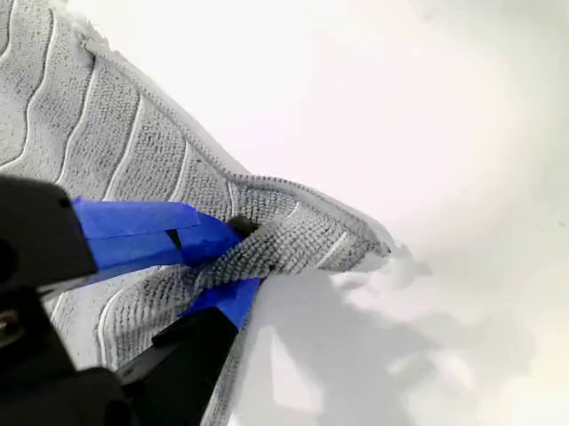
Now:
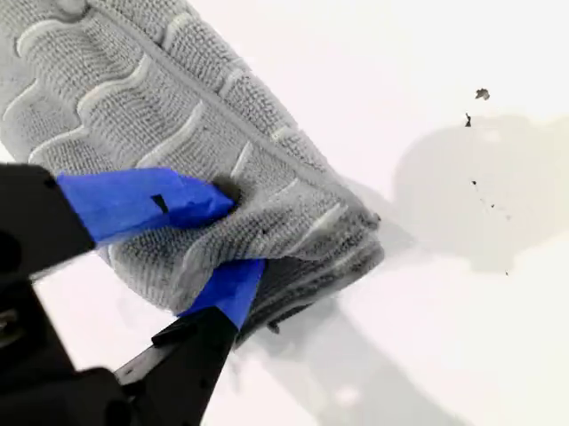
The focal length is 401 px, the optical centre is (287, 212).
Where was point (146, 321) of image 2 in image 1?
out of view
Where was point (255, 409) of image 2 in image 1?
out of view
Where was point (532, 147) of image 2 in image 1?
out of view
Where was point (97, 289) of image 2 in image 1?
out of view
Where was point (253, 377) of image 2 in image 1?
out of view
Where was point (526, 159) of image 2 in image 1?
out of view
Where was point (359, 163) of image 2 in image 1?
out of view
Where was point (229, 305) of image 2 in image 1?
on the gripper
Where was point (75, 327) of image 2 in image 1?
out of view
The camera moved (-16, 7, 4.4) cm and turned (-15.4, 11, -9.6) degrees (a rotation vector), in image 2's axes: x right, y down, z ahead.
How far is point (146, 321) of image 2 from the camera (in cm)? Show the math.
Same point in image 1: out of view, so can't triangulate
Depth by eye ≈ 22.3 cm
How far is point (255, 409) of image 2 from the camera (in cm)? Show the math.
Same point in image 1: out of view, so can't triangulate
Depth by eye ≈ 21.4 cm
